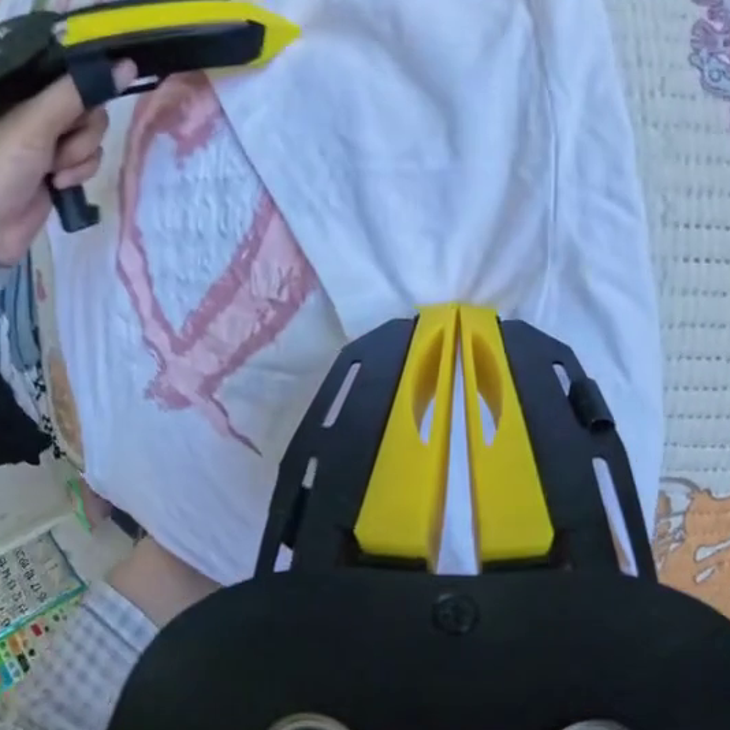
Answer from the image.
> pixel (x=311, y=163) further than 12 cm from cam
yes
